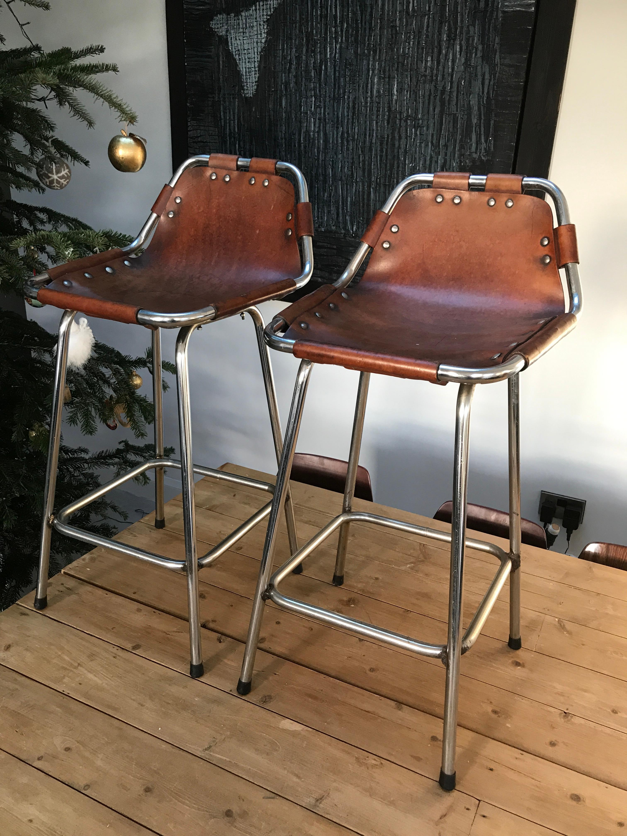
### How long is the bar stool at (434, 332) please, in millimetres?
Best guess, 898 mm.

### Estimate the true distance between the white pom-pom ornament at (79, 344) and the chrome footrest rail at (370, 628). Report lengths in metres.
It's about 0.688 m.

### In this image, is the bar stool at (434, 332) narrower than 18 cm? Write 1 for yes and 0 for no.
0

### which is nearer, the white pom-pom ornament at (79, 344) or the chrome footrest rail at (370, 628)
The chrome footrest rail sits closer.

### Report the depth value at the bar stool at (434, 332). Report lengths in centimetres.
Estimated at 142.9 cm.

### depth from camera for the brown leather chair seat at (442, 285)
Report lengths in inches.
60.3 in.

